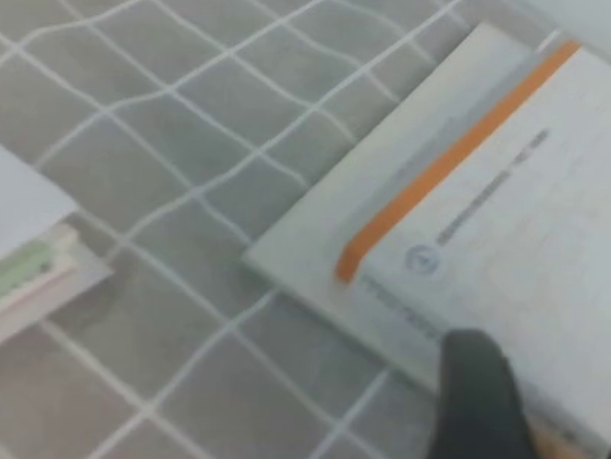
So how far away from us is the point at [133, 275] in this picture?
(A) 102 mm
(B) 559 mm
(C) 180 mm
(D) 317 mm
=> (D)
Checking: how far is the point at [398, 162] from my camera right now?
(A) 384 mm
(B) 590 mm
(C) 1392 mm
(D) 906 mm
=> (A)
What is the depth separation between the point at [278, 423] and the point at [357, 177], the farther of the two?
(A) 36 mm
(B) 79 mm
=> (B)
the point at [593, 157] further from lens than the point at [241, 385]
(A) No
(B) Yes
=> (B)
